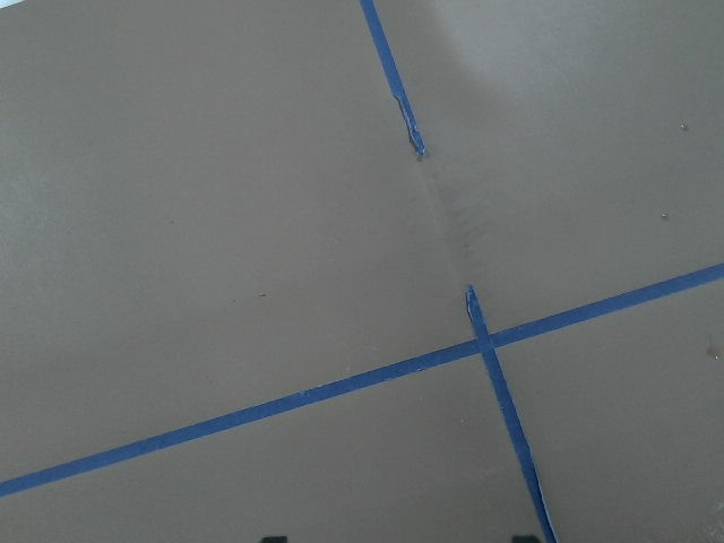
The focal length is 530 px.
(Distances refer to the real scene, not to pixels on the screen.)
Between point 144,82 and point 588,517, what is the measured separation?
465 mm

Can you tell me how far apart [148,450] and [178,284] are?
12.1cm

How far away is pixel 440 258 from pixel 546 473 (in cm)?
16.2

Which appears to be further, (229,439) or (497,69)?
(497,69)

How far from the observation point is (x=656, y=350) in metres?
0.358

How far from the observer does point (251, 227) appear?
401mm

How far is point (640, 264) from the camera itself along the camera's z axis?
1.215 feet

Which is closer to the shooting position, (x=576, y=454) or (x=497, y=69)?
(x=576, y=454)

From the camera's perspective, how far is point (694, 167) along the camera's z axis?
14.95 inches

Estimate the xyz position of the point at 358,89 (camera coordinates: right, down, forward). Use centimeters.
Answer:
(-0.4, -14.6, 41.5)

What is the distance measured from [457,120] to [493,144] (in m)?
0.033

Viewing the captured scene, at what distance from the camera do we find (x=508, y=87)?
405 mm

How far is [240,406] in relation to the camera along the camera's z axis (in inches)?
14.80

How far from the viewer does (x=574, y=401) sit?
35.7 centimetres

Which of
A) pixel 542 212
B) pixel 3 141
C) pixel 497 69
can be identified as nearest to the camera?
pixel 542 212

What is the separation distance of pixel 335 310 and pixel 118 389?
0.558 feet

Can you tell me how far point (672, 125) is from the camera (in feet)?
1.271

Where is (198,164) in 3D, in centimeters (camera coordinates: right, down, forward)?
(-12.9, -8.7, 41.5)

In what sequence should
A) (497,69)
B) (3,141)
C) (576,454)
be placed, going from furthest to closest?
(3,141)
(497,69)
(576,454)

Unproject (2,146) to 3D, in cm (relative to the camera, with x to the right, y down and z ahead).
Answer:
(-29.8, -10.6, 43.4)

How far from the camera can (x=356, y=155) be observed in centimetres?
40.5

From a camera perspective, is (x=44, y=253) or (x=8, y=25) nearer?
(x=44, y=253)

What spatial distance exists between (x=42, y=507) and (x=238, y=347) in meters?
0.179
